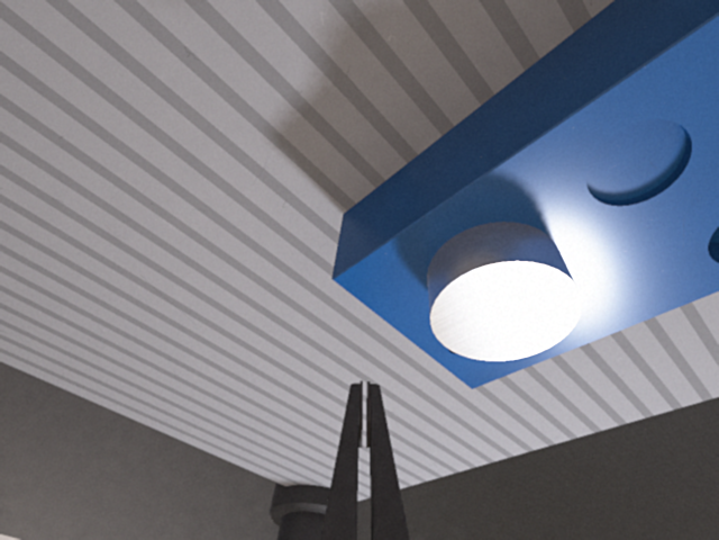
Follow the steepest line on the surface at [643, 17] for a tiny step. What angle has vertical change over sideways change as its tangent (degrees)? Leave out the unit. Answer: 90
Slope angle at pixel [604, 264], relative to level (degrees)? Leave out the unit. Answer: 0
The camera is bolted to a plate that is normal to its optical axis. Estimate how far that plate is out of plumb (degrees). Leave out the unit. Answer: 48
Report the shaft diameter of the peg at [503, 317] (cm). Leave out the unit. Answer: 5
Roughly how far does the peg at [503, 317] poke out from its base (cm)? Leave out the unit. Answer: 2
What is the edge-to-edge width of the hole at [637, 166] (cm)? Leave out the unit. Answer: 3
